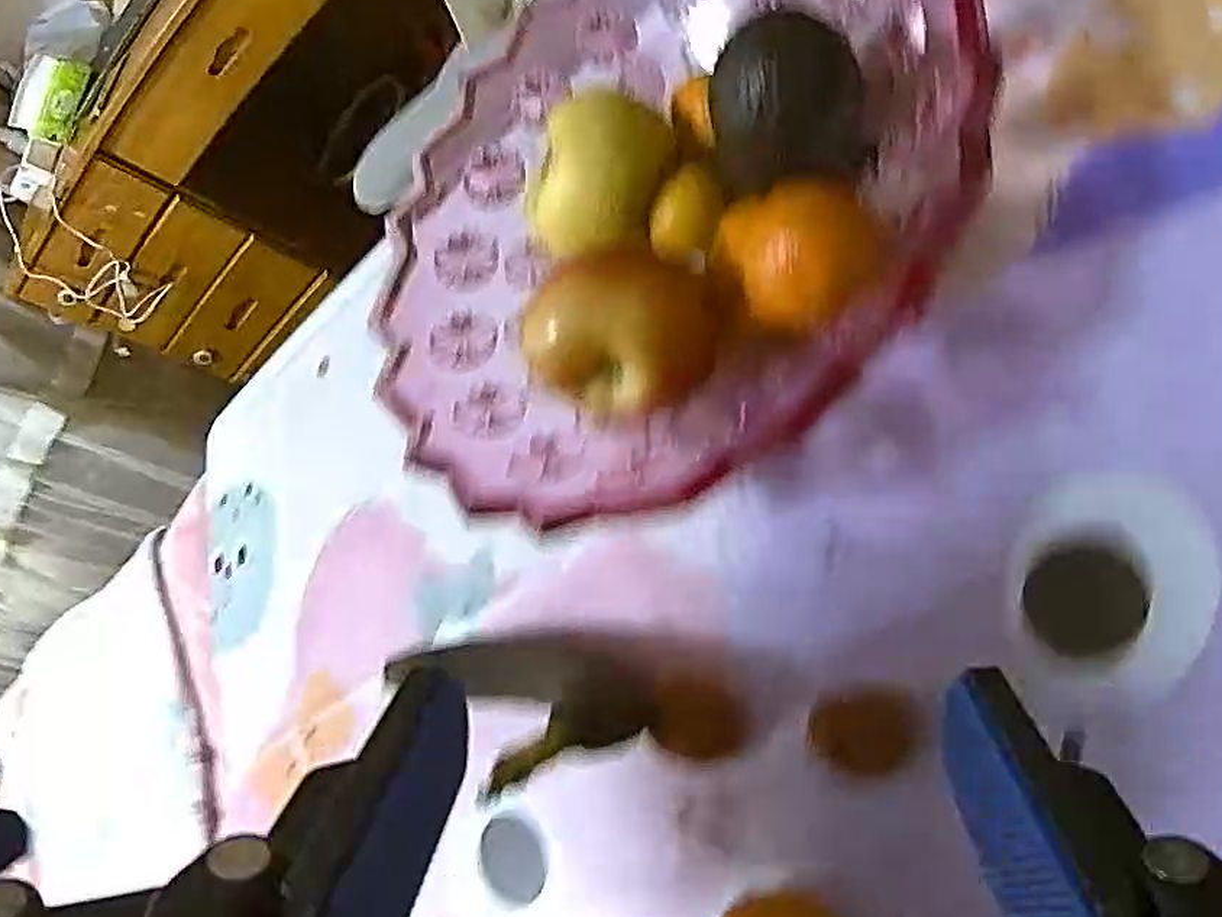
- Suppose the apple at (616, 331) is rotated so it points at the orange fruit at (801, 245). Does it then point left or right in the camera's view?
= right
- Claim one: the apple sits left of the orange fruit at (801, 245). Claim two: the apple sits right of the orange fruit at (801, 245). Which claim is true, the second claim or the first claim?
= the first claim
